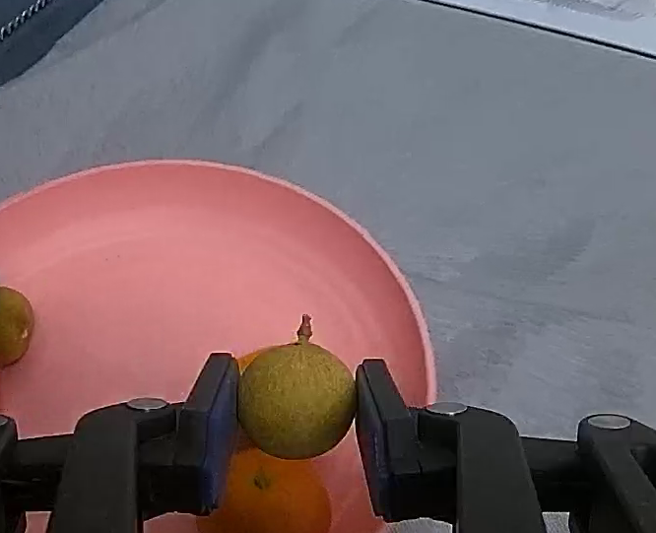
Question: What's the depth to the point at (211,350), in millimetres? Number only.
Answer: 261

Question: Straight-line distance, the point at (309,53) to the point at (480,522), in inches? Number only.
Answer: 13.6

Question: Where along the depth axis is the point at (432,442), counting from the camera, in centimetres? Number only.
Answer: 10.3

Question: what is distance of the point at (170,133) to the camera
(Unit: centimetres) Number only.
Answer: 34.4

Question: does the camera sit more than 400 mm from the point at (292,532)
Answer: No.

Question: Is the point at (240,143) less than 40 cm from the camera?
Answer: Yes.

